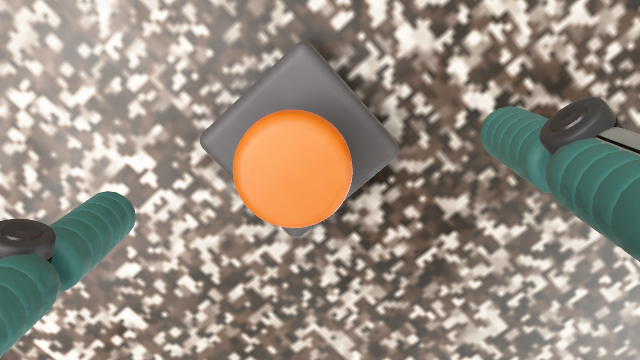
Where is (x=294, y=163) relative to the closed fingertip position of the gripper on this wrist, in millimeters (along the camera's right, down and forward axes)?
(-10, -36, -20)

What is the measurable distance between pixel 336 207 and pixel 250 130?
34 mm

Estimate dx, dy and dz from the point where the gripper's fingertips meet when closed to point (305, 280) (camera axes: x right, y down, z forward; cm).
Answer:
(-0.9, 1.2, 5.0)

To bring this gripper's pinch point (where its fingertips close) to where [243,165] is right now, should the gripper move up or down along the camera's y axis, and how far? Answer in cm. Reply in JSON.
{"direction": "up", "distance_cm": 3.6}

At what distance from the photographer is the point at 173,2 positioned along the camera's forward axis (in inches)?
7.11

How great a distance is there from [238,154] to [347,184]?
33 millimetres

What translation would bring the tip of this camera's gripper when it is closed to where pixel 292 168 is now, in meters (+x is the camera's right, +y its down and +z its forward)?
(-0.010, -0.035, -0.020)

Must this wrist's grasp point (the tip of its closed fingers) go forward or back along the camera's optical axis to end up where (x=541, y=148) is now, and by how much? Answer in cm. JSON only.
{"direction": "back", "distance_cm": 5.3}

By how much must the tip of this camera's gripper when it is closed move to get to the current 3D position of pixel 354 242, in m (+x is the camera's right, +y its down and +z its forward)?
(0.012, -0.005, 0.044)

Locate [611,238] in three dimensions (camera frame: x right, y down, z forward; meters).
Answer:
(0.049, 0.010, 0.084)

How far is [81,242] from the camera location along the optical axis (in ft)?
0.41

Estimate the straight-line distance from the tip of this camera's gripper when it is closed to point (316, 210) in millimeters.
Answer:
28

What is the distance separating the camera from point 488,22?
181 millimetres

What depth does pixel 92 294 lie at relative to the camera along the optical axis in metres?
0.22

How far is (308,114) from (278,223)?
3.4cm

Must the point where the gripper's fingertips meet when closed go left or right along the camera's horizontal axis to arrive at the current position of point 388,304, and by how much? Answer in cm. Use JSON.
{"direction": "right", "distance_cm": 2.7}

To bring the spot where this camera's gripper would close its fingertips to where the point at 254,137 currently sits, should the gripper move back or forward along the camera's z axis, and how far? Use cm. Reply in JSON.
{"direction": "back", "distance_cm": 2.2}

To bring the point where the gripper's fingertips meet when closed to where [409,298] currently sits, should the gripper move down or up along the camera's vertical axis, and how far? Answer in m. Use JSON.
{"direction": "down", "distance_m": 0.020}

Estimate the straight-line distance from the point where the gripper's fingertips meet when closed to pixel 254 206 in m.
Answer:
0.04

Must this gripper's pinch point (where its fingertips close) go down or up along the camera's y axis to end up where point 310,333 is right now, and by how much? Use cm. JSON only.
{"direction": "down", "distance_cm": 3.7}
